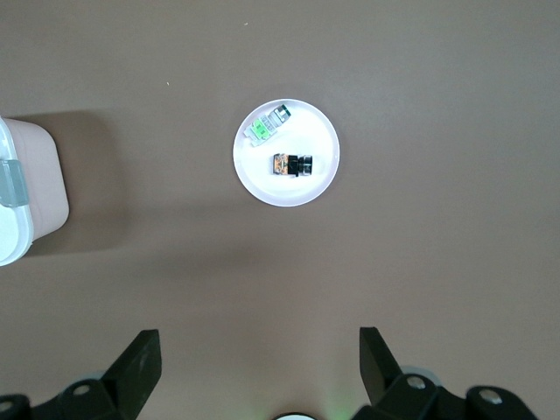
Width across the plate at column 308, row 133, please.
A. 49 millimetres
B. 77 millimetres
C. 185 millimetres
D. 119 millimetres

C. 185 millimetres

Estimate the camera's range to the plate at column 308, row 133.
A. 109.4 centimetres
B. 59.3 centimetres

B. 59.3 centimetres

